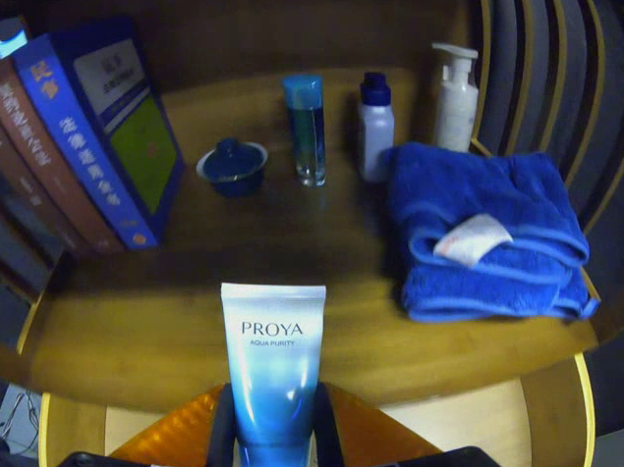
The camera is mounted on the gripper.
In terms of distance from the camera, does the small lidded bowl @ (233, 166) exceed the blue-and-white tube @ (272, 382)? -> Yes.
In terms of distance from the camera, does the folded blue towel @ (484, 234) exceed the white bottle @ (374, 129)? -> No.
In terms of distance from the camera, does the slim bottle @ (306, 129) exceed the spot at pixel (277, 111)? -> No.
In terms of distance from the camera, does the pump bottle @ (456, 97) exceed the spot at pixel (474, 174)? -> Yes.
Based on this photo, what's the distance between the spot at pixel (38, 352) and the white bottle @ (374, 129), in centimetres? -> 43.1 cm.
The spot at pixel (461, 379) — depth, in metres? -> 0.191 m.
